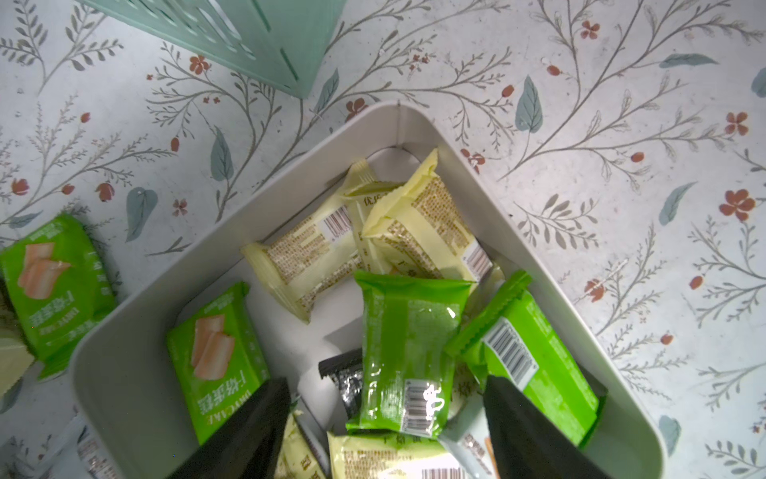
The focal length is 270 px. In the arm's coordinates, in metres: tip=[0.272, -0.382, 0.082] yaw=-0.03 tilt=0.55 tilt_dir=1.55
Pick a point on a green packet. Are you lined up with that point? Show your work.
Green packet: pixel (407, 332)
Going straight down, the gripper lands at: (382, 360)
Gap right in the image ≈ 0.012 m
Gap up in the image ≈ 0.012 m
Image right, in the arm's axes = (cos(yaw), sin(yaw)) = (cos(-0.03), sin(-0.03)) = (1.000, -0.030)
Image up, in the arm's axes = (-sin(yaw), cos(yaw)) = (0.030, 1.000)
Move = gap right × image right + gap up × image up = 0.012 × (1.000, -0.030) + 0.012 × (0.030, 1.000) = (0.012, 0.012) m
Goal = tip + move = (0.272, -0.382) + (0.012, 0.012) = (0.284, -0.370) m
Length of the move = √(0.012² + 0.012²) = 0.017 m
Lined up (within 0.02 m)? 0.017 < 0.02, so yes
